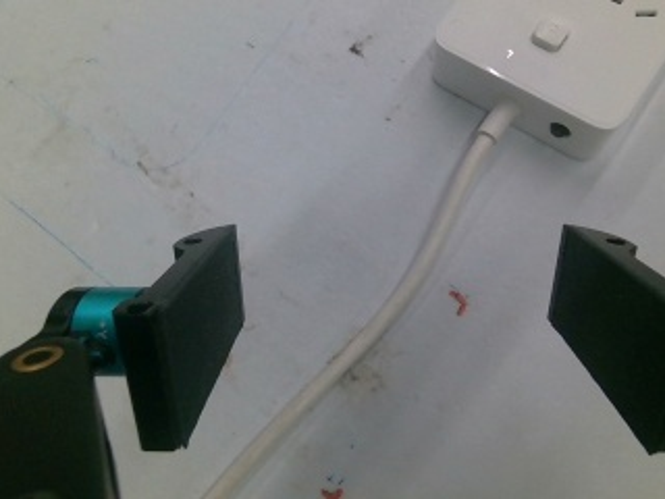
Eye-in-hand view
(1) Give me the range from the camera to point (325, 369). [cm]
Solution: about 19.8 cm
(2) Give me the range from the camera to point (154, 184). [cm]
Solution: about 23.8 cm
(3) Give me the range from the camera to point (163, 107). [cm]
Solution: about 24.7 cm
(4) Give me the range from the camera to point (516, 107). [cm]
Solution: about 18.8 cm
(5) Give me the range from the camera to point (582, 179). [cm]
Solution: about 19.2 cm
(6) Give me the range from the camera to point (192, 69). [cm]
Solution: about 24.8 cm
